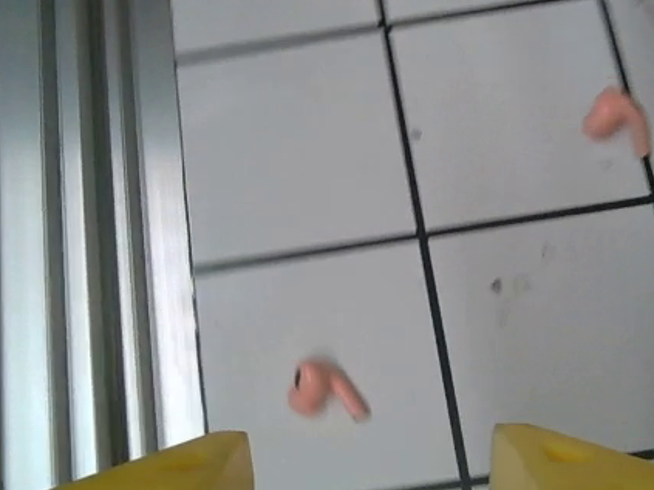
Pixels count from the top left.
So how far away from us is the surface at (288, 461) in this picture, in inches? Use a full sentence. The surface at (288, 461) appears at a camera distance of 9.6 in.
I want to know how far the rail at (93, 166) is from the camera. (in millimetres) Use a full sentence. The camera is separated from the rail at (93, 166) by 281 mm.
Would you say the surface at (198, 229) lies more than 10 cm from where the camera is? Yes.
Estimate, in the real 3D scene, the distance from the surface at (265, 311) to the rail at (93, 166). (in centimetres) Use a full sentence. Going straight from the surface at (265, 311) to the rail at (93, 166) covers 10.5 cm.
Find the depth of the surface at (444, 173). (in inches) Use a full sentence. The surface at (444, 173) has a depth from the camera of 10.3 in.
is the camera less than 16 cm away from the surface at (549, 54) No.
